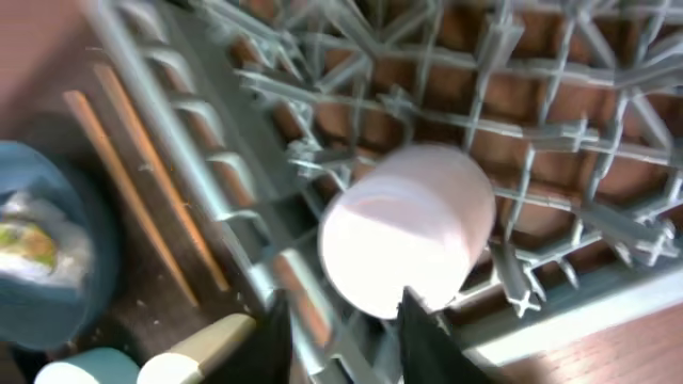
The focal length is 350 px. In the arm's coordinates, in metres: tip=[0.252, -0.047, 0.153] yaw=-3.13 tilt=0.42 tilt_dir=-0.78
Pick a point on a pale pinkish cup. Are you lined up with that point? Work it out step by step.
Pale pinkish cup: pixel (407, 225)
Spot straight below the gripper: (369, 269)
Gap right in the image ≈ 0.013 m
Gap up in the image ≈ 0.018 m
Image right, in the arm's axes = (cos(yaw), sin(yaw)) = (cos(-3.13), sin(-3.13)) = (-1.000, -0.012)
Image up, in the arm's axes = (-sin(yaw), cos(yaw)) = (0.012, -1.000)
Move = gap right × image right + gap up × image up = 0.013 × (-1.000, -0.012) + 0.018 × (0.012, -1.000) = (-0.013, -0.018) m
New position = tip + move = (0.252, -0.047) + (-0.013, -0.018) = (0.239, -0.065) m
Distance to move = √((-0.013)² + (-0.018)²) = 0.022 m
Lined up (within 0.02 m)? 0.022 ≥ 0.02, so no
